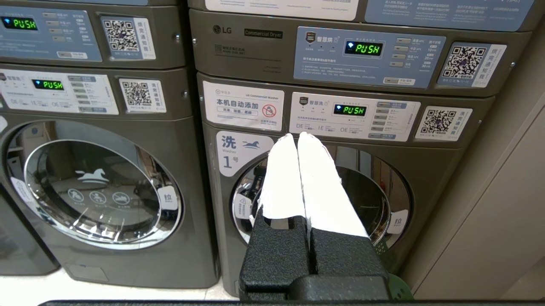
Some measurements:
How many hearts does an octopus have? Three hearts
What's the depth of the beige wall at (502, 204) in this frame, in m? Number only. 0.757
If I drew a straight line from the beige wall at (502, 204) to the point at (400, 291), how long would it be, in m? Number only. 0.455
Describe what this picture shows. A gripper with white-tipped fingers is in front of a row of stacked grey laundry machines with round glass doors and lit green displays.
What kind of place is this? A shared laundry room
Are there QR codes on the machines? Yes, there are QR codes on the fronts of the machines.
